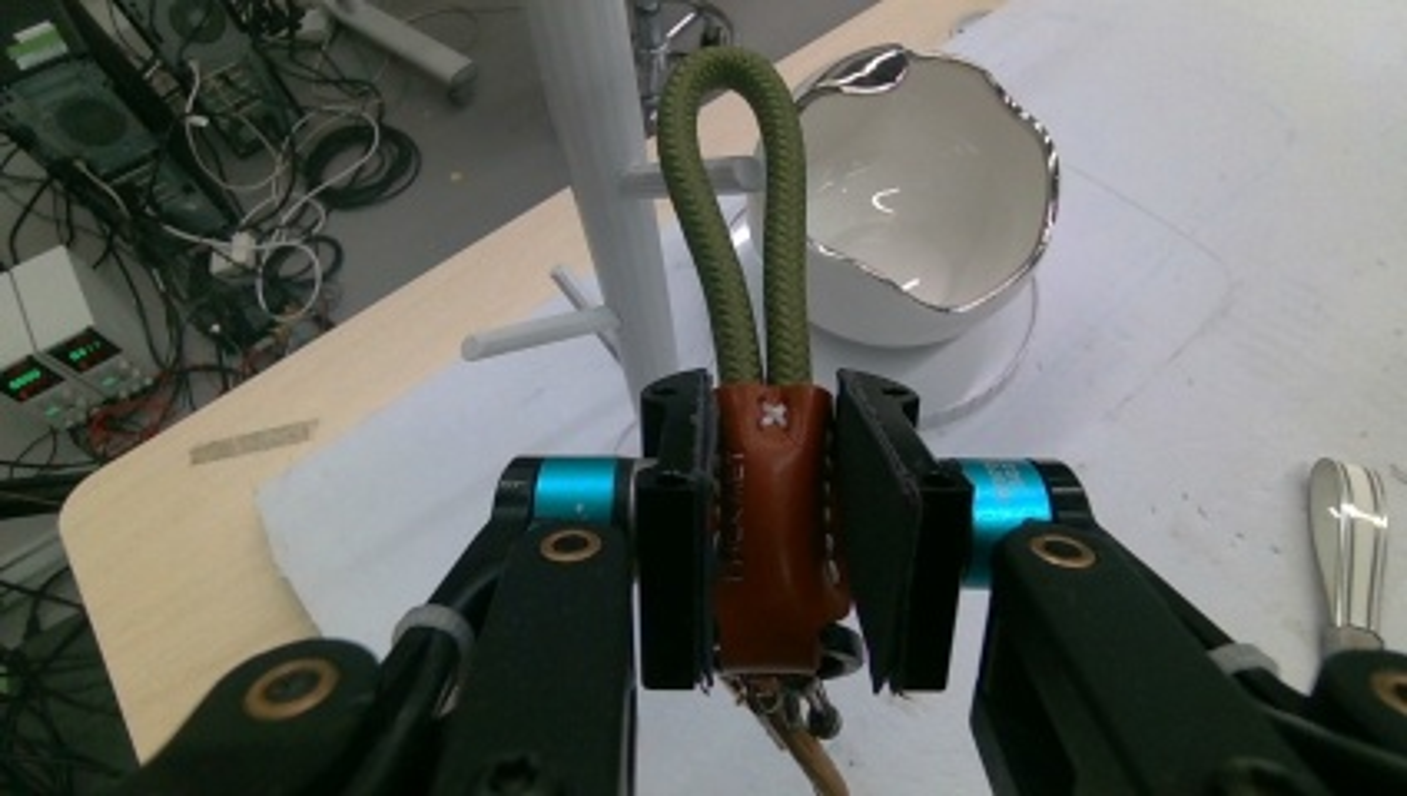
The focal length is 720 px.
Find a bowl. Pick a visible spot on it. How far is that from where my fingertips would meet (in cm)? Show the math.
Where the fingertips would meet: at (765, 445), depth ≈ 11.4 cm
Bowl: at (930, 157), depth ≈ 35.1 cm
Forward = object depth - fingertip depth = 35.1 - 11.4 = 23.7 cm
Right of the fingertips ≈ 10.1 cm
Down from the fingertips ≈ -12.5 cm
Distance = √(forward² + right² + down²) = √(23.7² + 10.1² + (-12.5)²) = 28.6 cm
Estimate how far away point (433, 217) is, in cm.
131.6
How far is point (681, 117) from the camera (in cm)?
11.0
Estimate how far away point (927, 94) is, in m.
0.33
